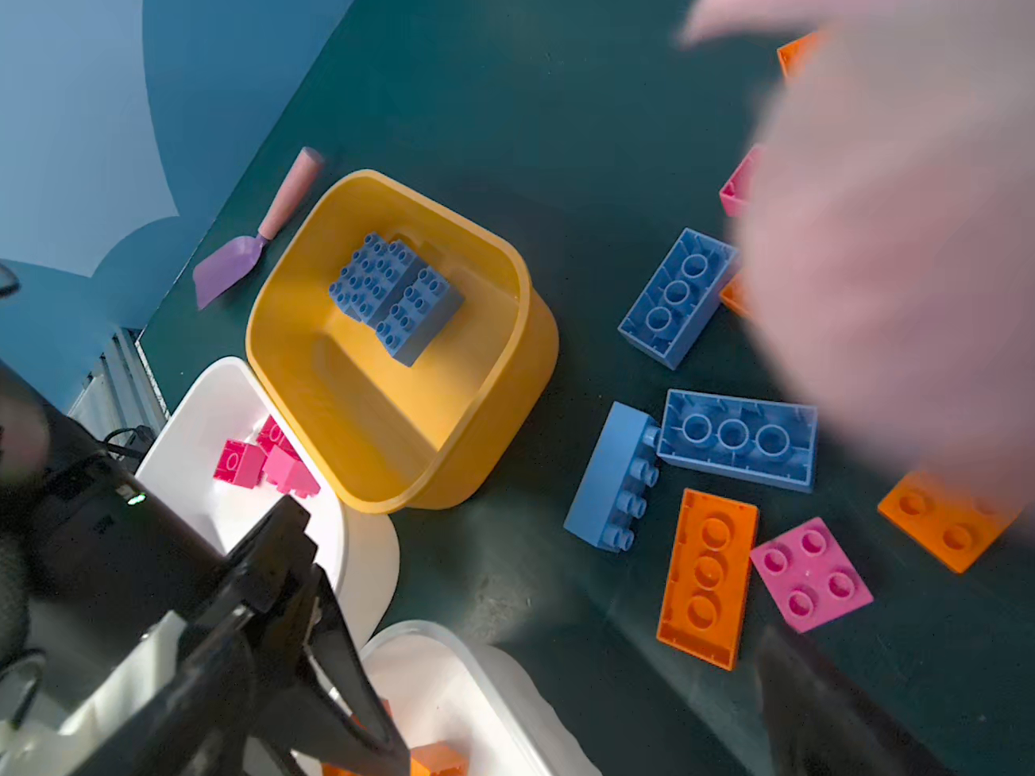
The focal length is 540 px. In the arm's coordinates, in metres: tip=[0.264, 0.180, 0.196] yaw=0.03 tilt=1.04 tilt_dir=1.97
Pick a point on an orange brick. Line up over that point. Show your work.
Orange brick: at (718, 522)
Going straight down, the gripper lands at: (696, 646)
Error right in the image: about 0.018 m
Error up in the image: about 0.046 m
Image right, in the arm's axes = (cos(yaw), sin(yaw)) = (cos(0.03), sin(0.03)) = (1.000, 0.030)
Image up, in the arm's axes = (-sin(yaw), cos(yaw)) = (-0.030, 1.000)
Move = error right * image right + error up * image up = 0.018 * (1.000, 0.030) + 0.046 * (-0.030, 1.000) = (0.017, 0.047) m
Target = tip + move = (0.264, 0.180) + (0.017, 0.047) = (0.281, 0.227) m
Length of the move = sqrt(0.017^2 + 0.047^2) = 0.050 m
Already lined up (within 0.02 m)? 0.050 >= 0.02, so no
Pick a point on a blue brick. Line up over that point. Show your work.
Blue brick: at (670, 314)
Going straight down, the gripper lands at: (696, 646)
Error right in the image: about 0.014 m (measured in the arm's xy plane; from this camera angle, the point appears left of the landing spot)
Error up in the image: about 0.145 m
Image right, in the arm's axes = (cos(yaw), sin(yaw)) = (cos(0.03), sin(0.03)) = (1.000, 0.030)
Image up, in the arm's axes = (-sin(yaw), cos(yaw)) = (-0.030, 1.000)
Move = error right * image right + error up * image up = 0.014 * (1.000, 0.030) + 0.145 * (-0.030, 1.000) = (0.010, 0.145) m
Target = tip + move = (0.264, 0.180) + (0.010, 0.145) = (0.274, 0.325) m
Length of the move = sqrt(0.010^2 + 0.145^2) = 0.145 m
Already lined up (within 0.02 m)? 0.145 >= 0.02, so no
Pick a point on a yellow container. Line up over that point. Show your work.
Yellow container: at (405, 433)
Going straight down, the gripper lands at: (696, 646)
Error right in the image: about -0.177 m
Error up in the image: about 0.124 m
Image right, in the arm's axes = (cos(yaw), sin(yaw)) = (cos(0.03), sin(0.03)) = (1.000, 0.030)
Image up, in the arm's axes = (-sin(yaw), cos(yaw)) = (-0.030, 1.000)
Move = error right * image right + error up * image up = -0.177 * (1.000, 0.030) + 0.124 * (-0.030, 1.000) = (-0.181, 0.119) m
Target = tip + move = (0.264, 0.180) + (-0.181, 0.119) = (0.083, 0.299) m
Length of the move = sqrt((-0.181)^2 + 0.119^2) = 0.217 m
Already lined up (within 0.02 m)? 0.217 >= 0.02, so no
